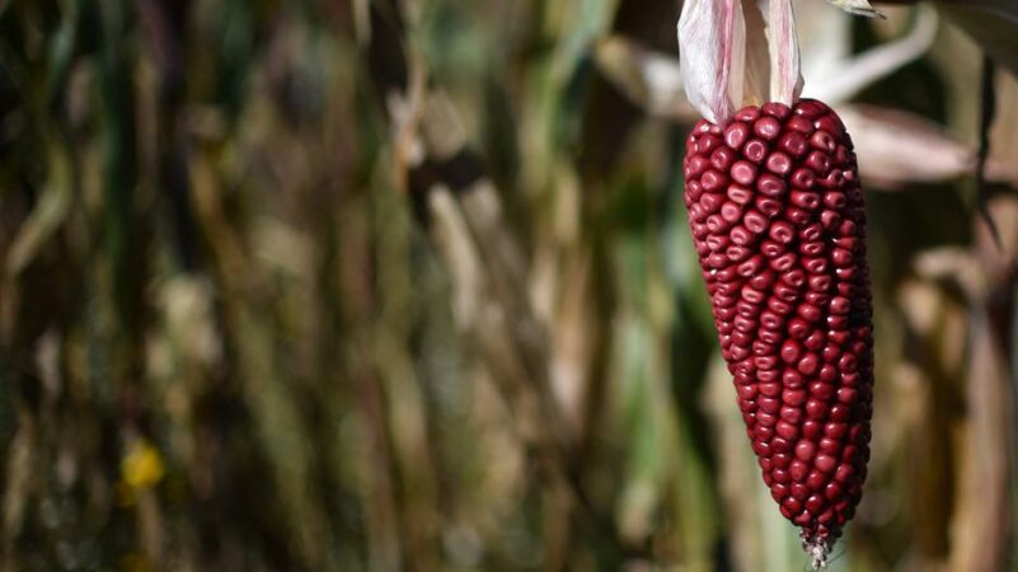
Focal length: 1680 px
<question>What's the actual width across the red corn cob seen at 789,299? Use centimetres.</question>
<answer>About 5.6 centimetres</answer>
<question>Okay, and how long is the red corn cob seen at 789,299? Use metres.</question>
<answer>About 0.165 metres</answer>
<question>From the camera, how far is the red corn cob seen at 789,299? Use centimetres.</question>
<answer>About 60.8 centimetres</answer>
